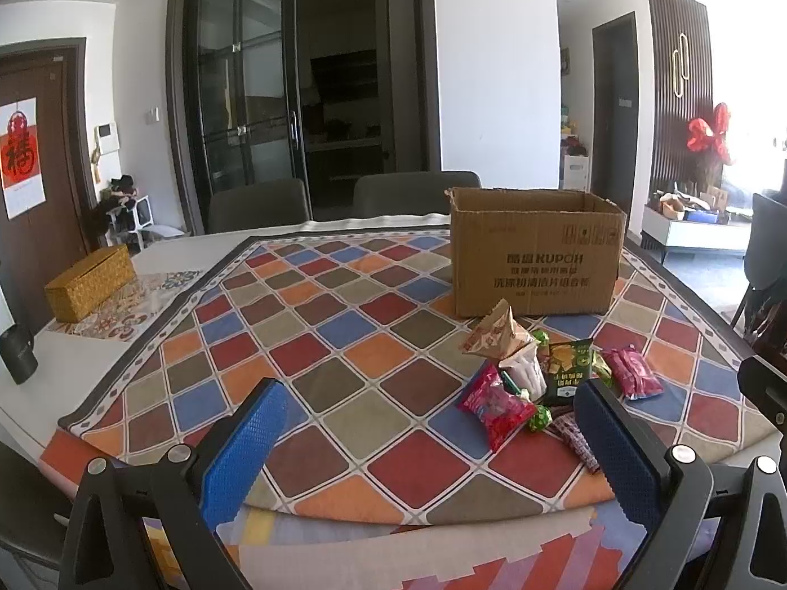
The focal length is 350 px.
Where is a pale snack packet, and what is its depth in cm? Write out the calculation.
Pixel: (498, 337)
Endpoints: (471, 354), (515, 322)
Span in pixels = √((515 - 471)² + (354 - 322)²) = 54 px
Actual span ≈ 5.3 cm
Distance = focal length × actual span / span in pixels = 350 × 5.3 / 54 = 34.4 cm
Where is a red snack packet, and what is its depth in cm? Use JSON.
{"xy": [502, 411], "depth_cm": 28.6}
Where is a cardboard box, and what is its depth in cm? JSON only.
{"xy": [546, 251], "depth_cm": 41.9}
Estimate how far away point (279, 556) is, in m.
0.183
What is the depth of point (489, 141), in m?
1.545
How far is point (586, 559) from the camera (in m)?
0.174
